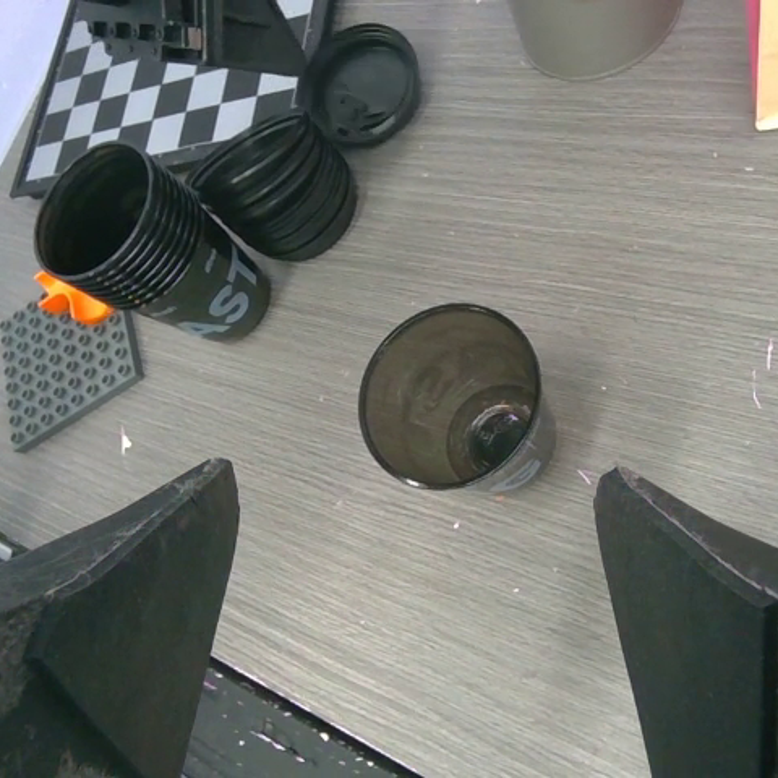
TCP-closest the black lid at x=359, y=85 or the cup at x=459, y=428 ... The cup
